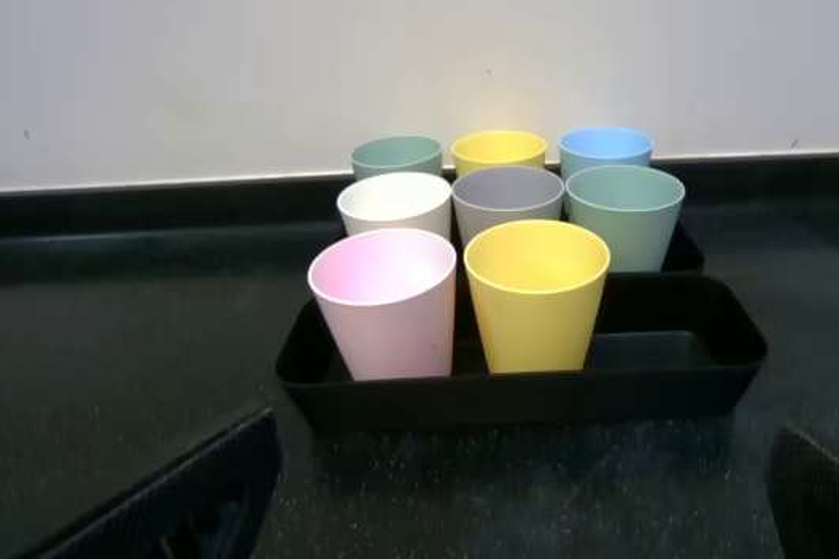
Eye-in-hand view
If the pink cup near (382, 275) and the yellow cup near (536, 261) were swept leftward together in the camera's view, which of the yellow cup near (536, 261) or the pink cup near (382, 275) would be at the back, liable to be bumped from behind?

The yellow cup

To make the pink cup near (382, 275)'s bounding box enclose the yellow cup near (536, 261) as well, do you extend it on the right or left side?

Right

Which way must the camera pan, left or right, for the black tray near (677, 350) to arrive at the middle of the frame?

Right

